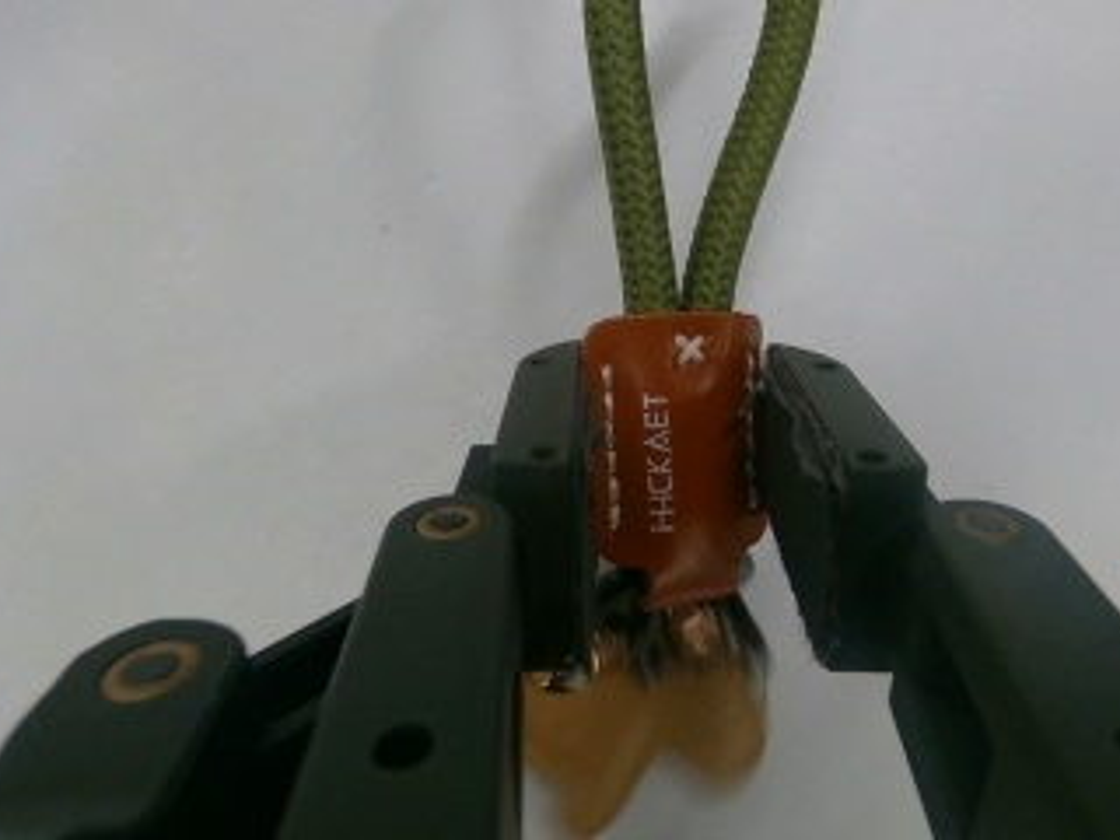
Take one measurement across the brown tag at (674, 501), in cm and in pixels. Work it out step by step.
Physical span ≈ 3.7 cm
Edges: (671, 316), (676, 603)
Apparent span = √((676 - 671)² + (603 - 316)²) = 287 px
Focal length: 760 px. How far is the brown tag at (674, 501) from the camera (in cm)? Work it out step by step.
Depth = focal length × physical span / apparent span = 760 × 3.7 / 287 = 9.8 cm
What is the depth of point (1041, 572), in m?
0.07
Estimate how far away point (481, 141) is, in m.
0.13
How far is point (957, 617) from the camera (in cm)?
6.7
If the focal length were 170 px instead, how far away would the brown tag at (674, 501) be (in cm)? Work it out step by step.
Depth = focal length × physical span / apparent span = 170 × 3.7 / 287 = 2.2 cm
